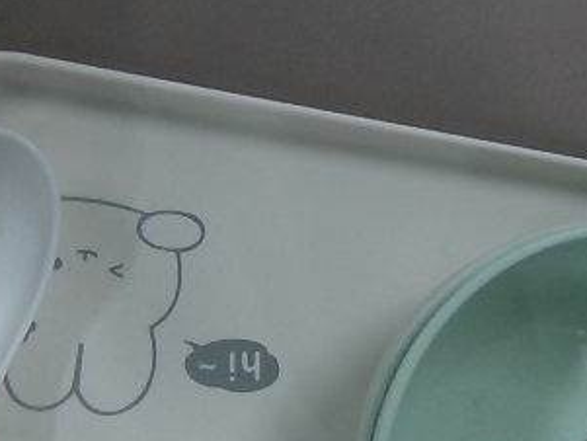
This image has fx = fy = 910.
What is the depth value of pixel (38, 102), in cm? Roughly is fine. -> 27 centimetres
Find out if pixel (244, 340) is farther than 11 centimetres from the camera
Write 1 for yes and 0 for no. -> 1
How far from pixel (244, 340) is pixel (108, 16), in cm? Roughly is fine. -> 10 centimetres
Determine the distance from pixel (38, 102) to pixel (523, 88). I need it in cm. Roughly is fine. -> 15 centimetres
Determine whether pixel (502, 100) is positioned at a distance of less than 10 centimetres from the camera. Write 1 for yes and 0 for no. -> 0
